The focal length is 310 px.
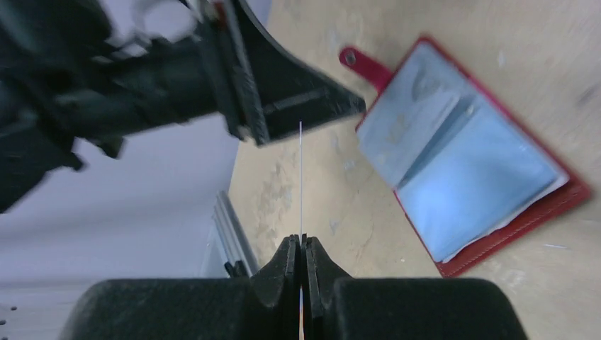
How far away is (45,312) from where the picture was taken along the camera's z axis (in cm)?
61.5

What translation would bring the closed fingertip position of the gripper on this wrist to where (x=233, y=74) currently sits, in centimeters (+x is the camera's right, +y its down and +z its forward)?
(-4.4, -8.9, 4.6)

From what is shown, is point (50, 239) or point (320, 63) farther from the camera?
point (50, 239)

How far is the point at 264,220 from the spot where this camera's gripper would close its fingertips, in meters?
0.35

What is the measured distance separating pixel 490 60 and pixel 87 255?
774 mm

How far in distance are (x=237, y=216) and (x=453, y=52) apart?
490mm

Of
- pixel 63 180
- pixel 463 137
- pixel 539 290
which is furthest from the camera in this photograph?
pixel 63 180

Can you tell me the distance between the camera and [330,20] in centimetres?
35.5

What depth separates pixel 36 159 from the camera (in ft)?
0.65

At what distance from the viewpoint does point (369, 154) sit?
270 millimetres

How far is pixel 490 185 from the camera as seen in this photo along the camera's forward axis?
0.18 metres

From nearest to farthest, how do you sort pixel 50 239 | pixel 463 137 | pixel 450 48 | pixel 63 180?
pixel 463 137 < pixel 450 48 < pixel 63 180 < pixel 50 239

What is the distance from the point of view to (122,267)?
2.292 feet

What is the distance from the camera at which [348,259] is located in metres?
0.31

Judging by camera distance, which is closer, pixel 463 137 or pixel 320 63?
pixel 463 137

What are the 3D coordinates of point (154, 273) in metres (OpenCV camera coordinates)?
(-0.372, 0.241, 0.747)

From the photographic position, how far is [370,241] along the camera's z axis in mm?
285

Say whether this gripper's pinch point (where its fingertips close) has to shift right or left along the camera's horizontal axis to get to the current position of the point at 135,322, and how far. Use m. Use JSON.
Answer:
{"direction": "left", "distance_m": 0.016}

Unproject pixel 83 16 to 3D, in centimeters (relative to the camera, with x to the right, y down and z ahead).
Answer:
(-13.2, -9.3, 18.0)

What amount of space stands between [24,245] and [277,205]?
1.692ft

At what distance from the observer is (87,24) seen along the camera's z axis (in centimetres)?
18.2

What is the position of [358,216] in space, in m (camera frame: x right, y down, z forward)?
(0.051, 0.041, 0.300)

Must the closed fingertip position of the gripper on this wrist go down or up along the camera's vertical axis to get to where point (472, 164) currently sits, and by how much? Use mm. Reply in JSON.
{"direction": "up", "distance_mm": 32}

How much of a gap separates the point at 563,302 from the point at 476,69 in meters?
0.15

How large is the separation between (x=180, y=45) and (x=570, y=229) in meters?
0.25

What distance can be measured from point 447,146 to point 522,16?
3.43 inches

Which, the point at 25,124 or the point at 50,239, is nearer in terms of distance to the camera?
the point at 25,124
